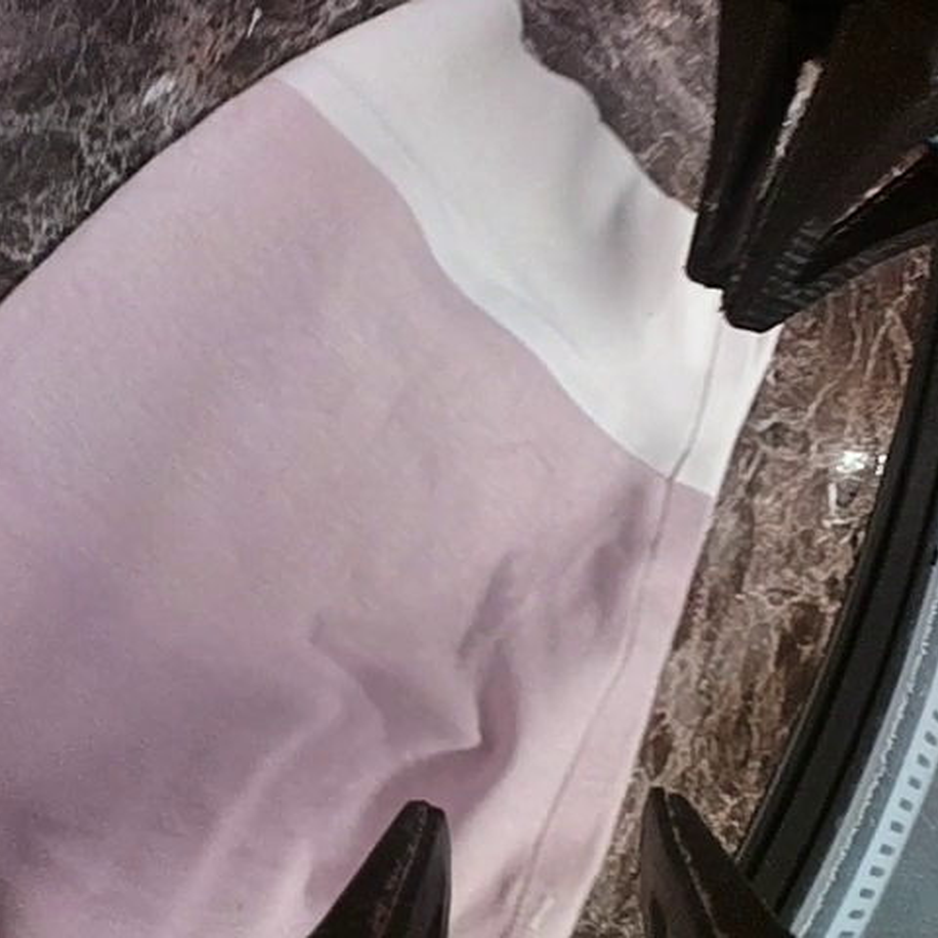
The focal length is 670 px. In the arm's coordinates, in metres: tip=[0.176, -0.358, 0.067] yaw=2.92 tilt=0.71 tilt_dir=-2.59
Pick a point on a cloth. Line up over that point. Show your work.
Cloth: pixel (323, 473)
Going straight down, the gripper lands at: (416, 732)
Gap right in the image: about -0.019 m
Gap up in the image: about 0.056 m
Image right, in the arm's axes = (cos(yaw), sin(yaw)) = (cos(2.92), sin(2.92)) = (-0.976, 0.220)
Image up, in the arm's axes = (-sin(yaw), cos(yaw)) = (-0.220, -0.976)
Move = gap right * image right + gap up * image up = -0.019 * (-0.976, 0.220) + 0.056 * (-0.220, -0.976) = (0.006, -0.059) m
Goal = tip + move = (0.176, -0.358) + (0.006, -0.059) = (0.182, -0.417) m
Distance to move = sqrt(0.006^2 + (-0.059)^2) = 0.059 m
Lined up before the move (within 0.02 m)? 0.059 >= 0.02, so no
